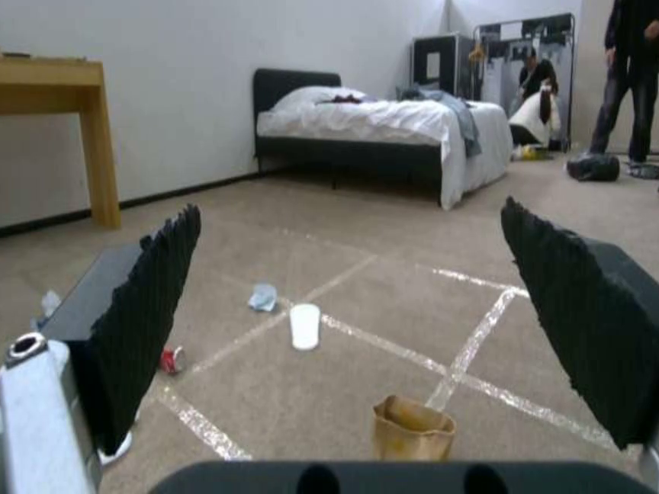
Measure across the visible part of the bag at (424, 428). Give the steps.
Real size ≈ 17.1 cm
Endpoints: (374, 427), (455, 429)
Apparent size = √((455 − 374)² + (429 − 427)²) = 81 px
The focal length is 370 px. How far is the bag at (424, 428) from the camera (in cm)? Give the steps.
Depth = focal length × real size / apparent size = 370 × 17.1 / 81 = 78.1 cm
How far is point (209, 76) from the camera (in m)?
3.36
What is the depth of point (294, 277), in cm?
168.1
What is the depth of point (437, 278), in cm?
161.6
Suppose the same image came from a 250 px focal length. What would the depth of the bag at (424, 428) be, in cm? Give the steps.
Depth = focal length × real size / apparent size = 250 × 17.1 / 81 = 52.8 cm
